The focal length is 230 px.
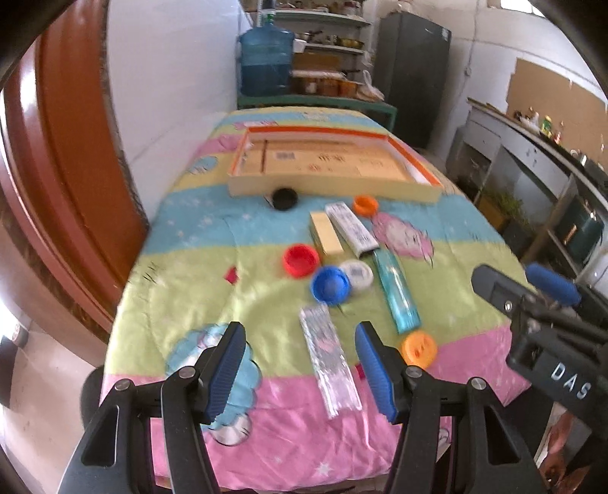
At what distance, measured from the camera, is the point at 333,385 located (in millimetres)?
127

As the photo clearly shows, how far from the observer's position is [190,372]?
73 mm

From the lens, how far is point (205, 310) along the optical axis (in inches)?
6.79

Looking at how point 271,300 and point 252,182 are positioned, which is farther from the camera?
point 252,182

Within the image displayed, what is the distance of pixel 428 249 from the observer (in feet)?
0.776

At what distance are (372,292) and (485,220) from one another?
11.36 inches

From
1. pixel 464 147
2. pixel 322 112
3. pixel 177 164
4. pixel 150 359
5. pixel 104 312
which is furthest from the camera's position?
pixel 464 147

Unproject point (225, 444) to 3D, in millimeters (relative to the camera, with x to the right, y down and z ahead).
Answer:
(-47, 111, 108)

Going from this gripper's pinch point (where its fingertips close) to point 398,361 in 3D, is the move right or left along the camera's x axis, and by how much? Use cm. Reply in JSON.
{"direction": "right", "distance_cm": 3.9}

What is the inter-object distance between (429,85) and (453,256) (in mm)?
2293

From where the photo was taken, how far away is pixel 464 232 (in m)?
0.267

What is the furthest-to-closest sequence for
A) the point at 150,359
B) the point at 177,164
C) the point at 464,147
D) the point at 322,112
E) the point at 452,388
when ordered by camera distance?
the point at 464,147
the point at 322,112
the point at 177,164
the point at 150,359
the point at 452,388

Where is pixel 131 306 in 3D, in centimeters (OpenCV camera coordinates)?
(-15.1, 3.6, 16.6)

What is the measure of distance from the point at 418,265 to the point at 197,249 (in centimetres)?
22.4

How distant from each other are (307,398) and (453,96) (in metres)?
2.634

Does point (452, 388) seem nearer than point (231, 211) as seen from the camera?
Yes

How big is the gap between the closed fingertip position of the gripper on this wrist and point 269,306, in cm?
5.5

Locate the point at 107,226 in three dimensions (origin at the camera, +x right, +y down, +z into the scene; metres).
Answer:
(-0.194, -0.039, 0.171)

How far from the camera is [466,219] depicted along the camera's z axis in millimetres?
291

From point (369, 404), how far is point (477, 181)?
5.602 ft

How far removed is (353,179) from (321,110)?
624 mm

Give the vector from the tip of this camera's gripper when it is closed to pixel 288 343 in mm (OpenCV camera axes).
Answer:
(-9, 21, 31)

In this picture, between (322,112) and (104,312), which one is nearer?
(104,312)

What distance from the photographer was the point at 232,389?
0.444 ft

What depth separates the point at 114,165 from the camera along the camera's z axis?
167 mm

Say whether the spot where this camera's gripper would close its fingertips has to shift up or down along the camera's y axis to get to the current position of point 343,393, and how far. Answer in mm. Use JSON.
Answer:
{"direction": "down", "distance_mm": 42}

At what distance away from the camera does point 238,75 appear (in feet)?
2.619
